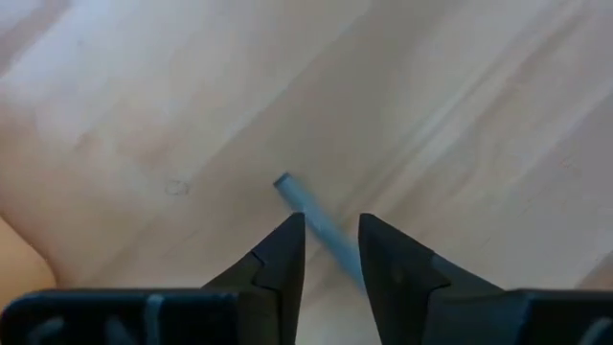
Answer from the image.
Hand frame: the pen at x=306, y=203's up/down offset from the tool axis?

up: 0.2 centimetres

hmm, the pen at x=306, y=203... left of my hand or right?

left

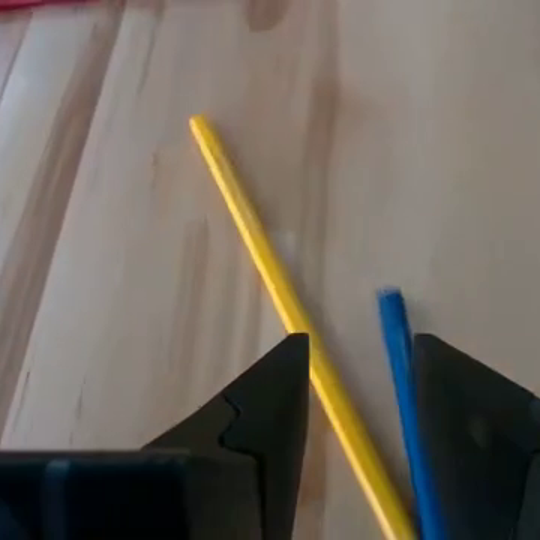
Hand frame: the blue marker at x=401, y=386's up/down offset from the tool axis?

down: 2.6 centimetres

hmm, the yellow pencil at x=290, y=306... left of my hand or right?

left

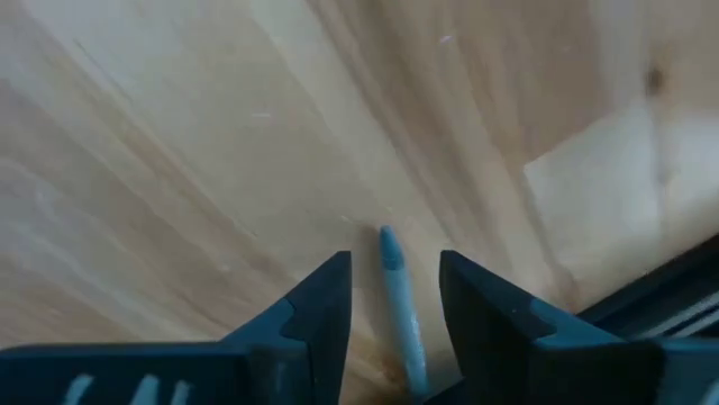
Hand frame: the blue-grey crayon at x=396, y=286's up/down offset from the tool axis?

down: 1.8 centimetres

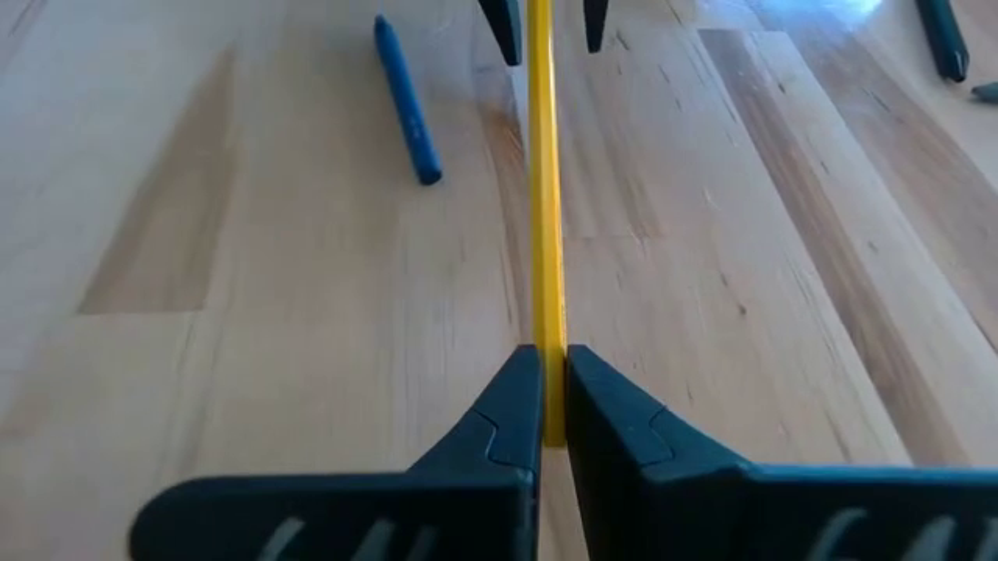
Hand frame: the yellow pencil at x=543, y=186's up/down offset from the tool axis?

up: 3.5 centimetres

